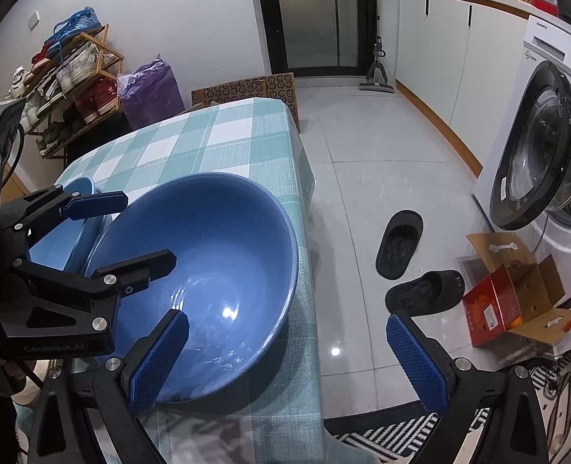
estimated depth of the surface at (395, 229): 73.1 cm
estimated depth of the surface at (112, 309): 8.9 cm
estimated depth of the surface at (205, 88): 96.7 cm
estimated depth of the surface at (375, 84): 147.5 cm
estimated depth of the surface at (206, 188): 19.7 cm
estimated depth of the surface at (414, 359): 7.6 cm
